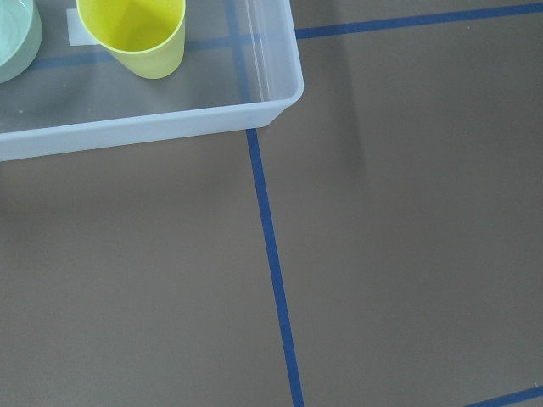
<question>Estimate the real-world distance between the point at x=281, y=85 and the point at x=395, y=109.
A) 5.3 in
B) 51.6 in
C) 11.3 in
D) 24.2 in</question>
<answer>A</answer>
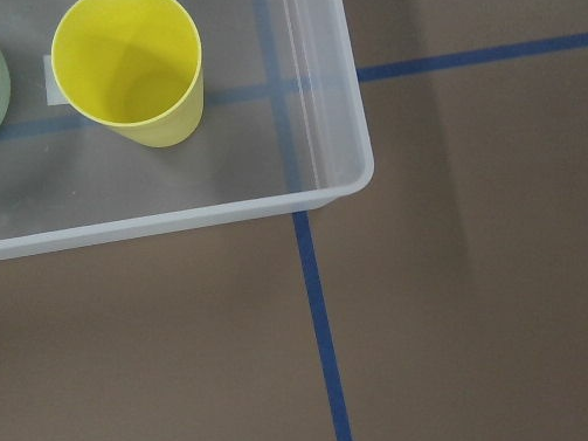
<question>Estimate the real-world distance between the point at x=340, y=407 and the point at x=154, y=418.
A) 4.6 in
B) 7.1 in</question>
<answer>A</answer>
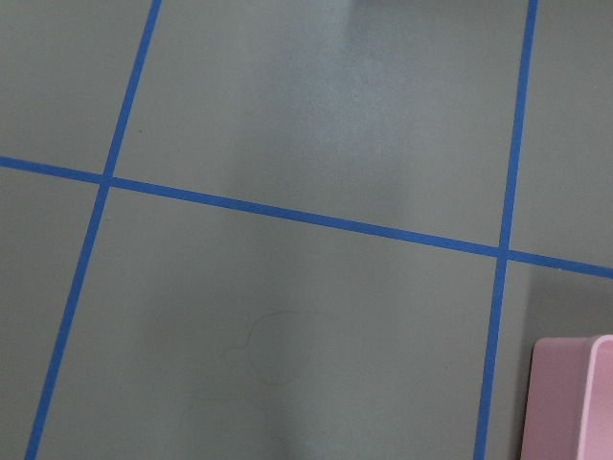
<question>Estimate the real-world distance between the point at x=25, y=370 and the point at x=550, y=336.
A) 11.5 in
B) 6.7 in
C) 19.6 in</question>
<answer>C</answer>
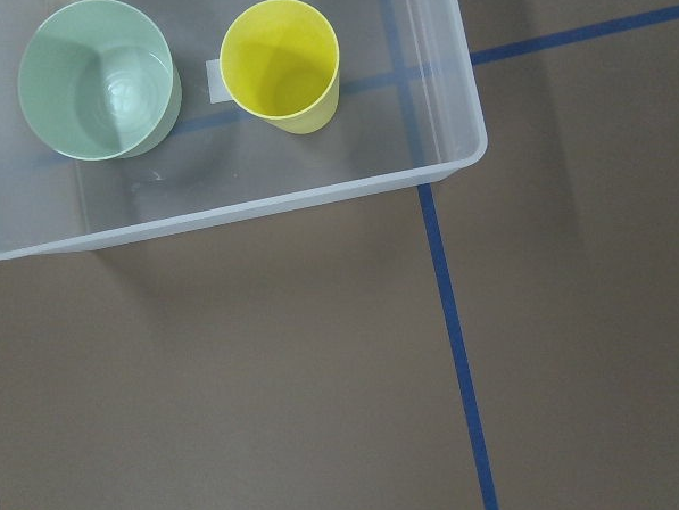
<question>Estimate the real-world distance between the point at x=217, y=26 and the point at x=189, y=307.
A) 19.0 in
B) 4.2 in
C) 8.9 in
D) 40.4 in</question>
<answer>C</answer>
